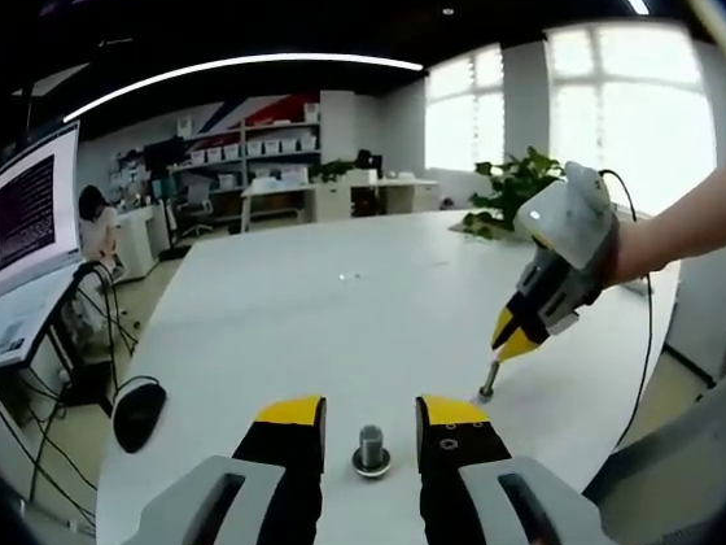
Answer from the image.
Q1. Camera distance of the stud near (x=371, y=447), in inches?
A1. It's about 7in away.

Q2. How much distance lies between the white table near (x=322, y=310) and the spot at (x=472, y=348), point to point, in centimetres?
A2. Somewhere around 27cm.

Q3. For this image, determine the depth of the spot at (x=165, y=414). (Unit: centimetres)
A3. Approximately 25cm.

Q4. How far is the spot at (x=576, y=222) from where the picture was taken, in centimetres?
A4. Around 15cm.

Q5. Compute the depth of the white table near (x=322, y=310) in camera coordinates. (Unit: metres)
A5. About 0.49m from the camera.

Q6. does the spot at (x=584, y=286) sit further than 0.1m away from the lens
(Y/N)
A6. Y.

